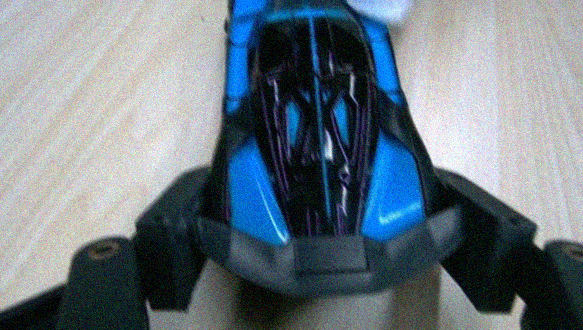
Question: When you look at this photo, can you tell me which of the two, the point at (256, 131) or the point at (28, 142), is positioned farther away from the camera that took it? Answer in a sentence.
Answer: Depth comparison of the point at (256, 131) and the point at (28, 142): the farther is the point at (28, 142).

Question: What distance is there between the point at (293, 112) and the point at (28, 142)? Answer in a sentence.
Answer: The actual distance between the point at (293, 112) and the point at (28, 142) is close to 123 mm.

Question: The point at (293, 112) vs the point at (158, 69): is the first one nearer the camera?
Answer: yes

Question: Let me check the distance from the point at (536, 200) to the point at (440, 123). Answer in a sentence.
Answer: Between the point at (536, 200) and the point at (440, 123), the distance is 44 mm.

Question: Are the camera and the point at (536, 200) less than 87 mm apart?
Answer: no

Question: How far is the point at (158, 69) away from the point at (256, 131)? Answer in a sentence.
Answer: As the crow flies, the point at (158, 69) to the point at (256, 131) is 89 mm.

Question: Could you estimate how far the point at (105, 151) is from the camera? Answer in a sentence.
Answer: The point at (105, 151) has a depth from the camera of 124 mm.

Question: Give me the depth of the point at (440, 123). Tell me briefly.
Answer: The depth of the point at (440, 123) is 125 mm.

